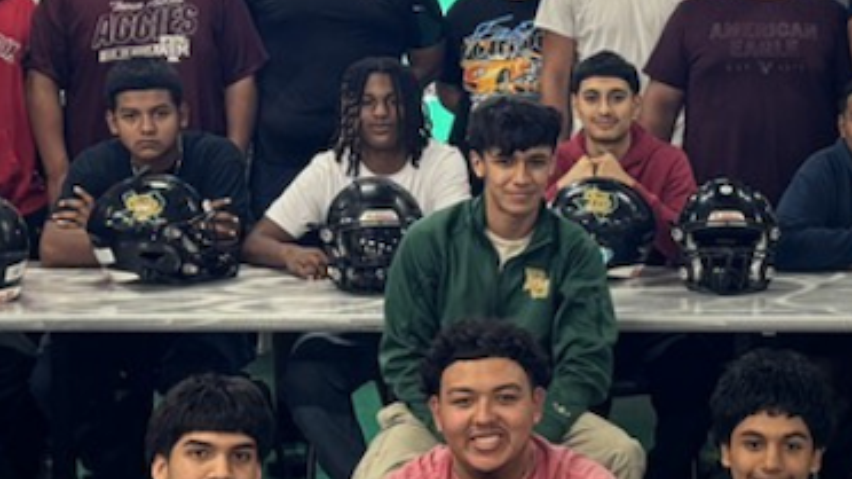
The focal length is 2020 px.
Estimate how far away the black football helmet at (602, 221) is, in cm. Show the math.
Edge pixels: (575, 181), (650, 262)
Physical span ≈ 30.3 cm
Span in pixels = sqrt((650 - 575)^2 + (262 - 181)^2) = 110 px
Distance from the camera = focal length * physical span / span in pixels = 2020 * 30.3 / 110 = 556.4 cm
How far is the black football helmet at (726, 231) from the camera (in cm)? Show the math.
Edge pixels: (726, 180), (726, 296)
Physical span ≈ 30.6 cm
Span in pixels = 296 - 180 = 116 px
Distance from the camera = focal length * physical span / span in pixels = 2020 * 30.6 / 116 = 532.9 cm
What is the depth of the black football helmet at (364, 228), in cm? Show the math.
Edge pixels: (391, 179), (338, 288)
Physical span ≈ 33.1 cm
Span in pixels = sqrt((391 - 338)^2 + (288 - 179)^2) = 121 px
Distance from the camera = focal length * physical span / span in pixels = 2020 * 33.1 / 121 = 552.6 cm
